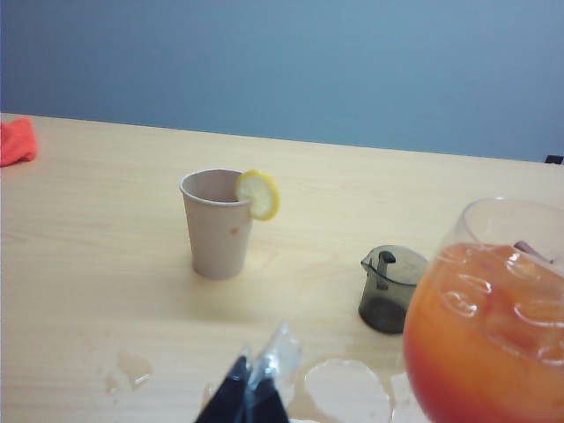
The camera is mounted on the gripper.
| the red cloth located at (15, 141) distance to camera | 23.1 inches. |
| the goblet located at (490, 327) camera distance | 5.4 inches. |
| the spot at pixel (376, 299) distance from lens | 14.1 inches. |
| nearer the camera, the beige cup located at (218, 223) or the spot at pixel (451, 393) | The spot at pixel (451, 393). |
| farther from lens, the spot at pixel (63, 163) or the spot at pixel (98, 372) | The spot at pixel (63, 163). |
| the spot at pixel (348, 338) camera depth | 14.1 inches. |
